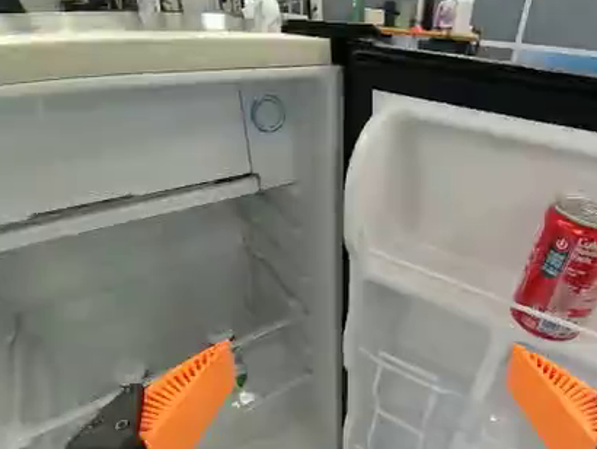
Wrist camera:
1. What's the distance from my viewpoint to the surface at (x=291, y=250) in centimetres? Reply in plain English.
That's 56.1 centimetres.
2. Not the pixel distance, the real one: how far is the surface at (x=539, y=171) from the fridge door at (x=444, y=185) in centimetres? Reply in plain English.
Approximately 8.0 centimetres.
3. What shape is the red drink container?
It is a cylinder.
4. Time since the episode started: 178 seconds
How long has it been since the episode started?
178 seconds
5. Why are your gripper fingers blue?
My gripper fingers are actually orange, not blue.
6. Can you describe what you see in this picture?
I see a small fridge standing open, with a red drink can on a shelf in its door and two orange gripper fingers in the foreground.
7. how far the surface at (x=291, y=250) from the surface at (x=430, y=8)
[centimetres] Reply in plain English.
The distance is about 297.1 centimetres.
8. Say how far the surface at (x=360, y=417) is from the surface at (x=226, y=162). [centimetres] Reply in plain English.
Looks like 36.7 centimetres.
